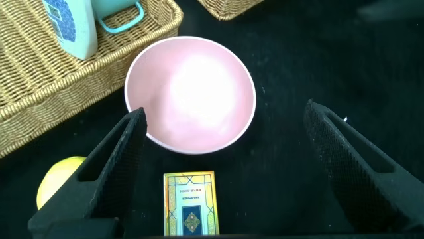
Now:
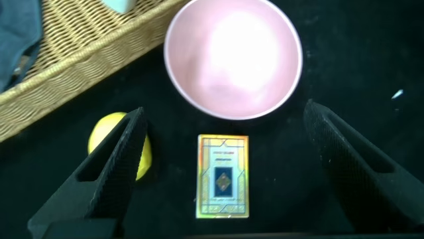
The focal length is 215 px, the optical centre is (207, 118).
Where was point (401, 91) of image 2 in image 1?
[346, 117]
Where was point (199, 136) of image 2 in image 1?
[164, 175]
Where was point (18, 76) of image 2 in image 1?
out of view
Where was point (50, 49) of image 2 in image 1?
[0, 95]
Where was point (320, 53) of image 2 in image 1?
[273, 88]
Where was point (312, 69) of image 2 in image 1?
[268, 103]
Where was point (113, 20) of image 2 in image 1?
[73, 65]
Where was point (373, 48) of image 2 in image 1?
[317, 83]
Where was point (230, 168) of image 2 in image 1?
[198, 207]
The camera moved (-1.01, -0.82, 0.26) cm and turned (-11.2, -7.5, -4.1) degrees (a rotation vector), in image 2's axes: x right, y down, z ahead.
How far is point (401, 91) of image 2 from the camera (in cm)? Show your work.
In image 1: (346, 117)
Lens distortion: small
Corrected for the turn = (346, 117) rotated by (11.2, 7.5, 4.1) degrees = (394, 84)
Disparity in x = 394 - 401 = -7 px, too small to triangulate
Depth ≈ 31.8 cm
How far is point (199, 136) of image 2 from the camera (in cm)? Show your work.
In image 1: (164, 175)
Lens distortion: small
Corrected for the turn = (164, 175) rotated by (11.2, 7.5, 4.1) degrees = (191, 129)
Disparity in x = 191 - 199 = -8 px, too small to triangulate
Depth ≈ 26.2 cm
